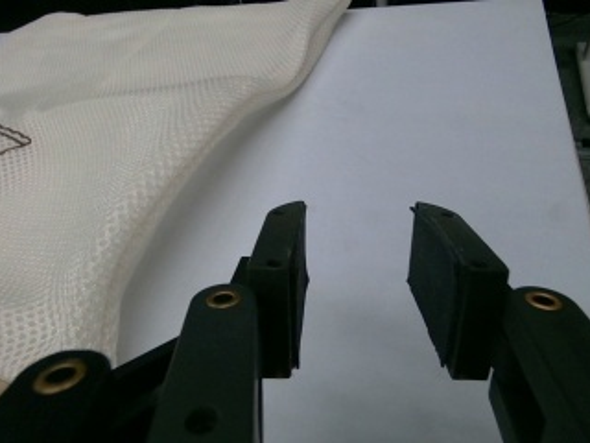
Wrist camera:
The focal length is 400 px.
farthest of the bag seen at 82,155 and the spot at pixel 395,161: bag seen at 82,155
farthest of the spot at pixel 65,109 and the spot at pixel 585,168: spot at pixel 585,168
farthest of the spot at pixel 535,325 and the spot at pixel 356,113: spot at pixel 356,113
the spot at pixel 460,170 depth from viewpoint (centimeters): 19.8
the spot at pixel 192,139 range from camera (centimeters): 19.8
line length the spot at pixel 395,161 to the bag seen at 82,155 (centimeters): 19.1
